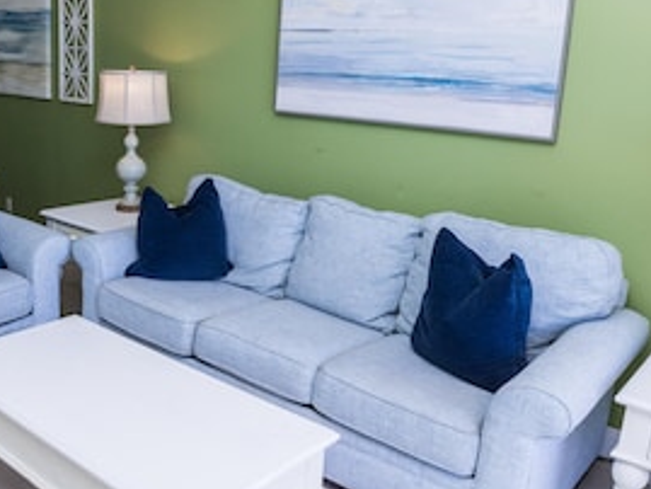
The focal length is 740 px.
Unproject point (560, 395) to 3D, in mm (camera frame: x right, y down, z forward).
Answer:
(622, 409, 2191)

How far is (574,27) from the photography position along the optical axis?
2.83 m

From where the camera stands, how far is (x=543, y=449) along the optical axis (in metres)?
2.26

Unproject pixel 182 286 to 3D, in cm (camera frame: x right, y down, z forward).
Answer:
(-63, 18, 320)

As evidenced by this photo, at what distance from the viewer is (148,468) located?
1833mm

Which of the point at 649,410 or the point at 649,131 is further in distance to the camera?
the point at 649,131

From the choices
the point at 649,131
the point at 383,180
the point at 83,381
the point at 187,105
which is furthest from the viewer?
the point at 187,105

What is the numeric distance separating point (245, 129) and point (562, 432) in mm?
2222

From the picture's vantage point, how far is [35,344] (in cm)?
249

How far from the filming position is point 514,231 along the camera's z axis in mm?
2801

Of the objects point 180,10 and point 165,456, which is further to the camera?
point 180,10

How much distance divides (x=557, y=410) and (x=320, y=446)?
0.65 m

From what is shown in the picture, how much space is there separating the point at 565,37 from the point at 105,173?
112 inches

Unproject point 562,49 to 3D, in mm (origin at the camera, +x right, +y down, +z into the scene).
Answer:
(838, -713, 2848)

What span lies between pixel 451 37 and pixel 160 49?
1789 mm

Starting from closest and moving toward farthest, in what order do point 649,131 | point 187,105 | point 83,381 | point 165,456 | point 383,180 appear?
1. point 165,456
2. point 83,381
3. point 649,131
4. point 383,180
5. point 187,105

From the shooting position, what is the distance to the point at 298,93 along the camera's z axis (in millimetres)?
3526

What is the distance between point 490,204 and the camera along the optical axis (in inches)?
123

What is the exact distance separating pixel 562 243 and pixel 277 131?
152cm

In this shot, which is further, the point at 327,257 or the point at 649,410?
the point at 327,257

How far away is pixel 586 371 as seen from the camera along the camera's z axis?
2.35 m

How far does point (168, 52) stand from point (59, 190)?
144 centimetres

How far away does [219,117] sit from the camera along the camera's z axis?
391 cm
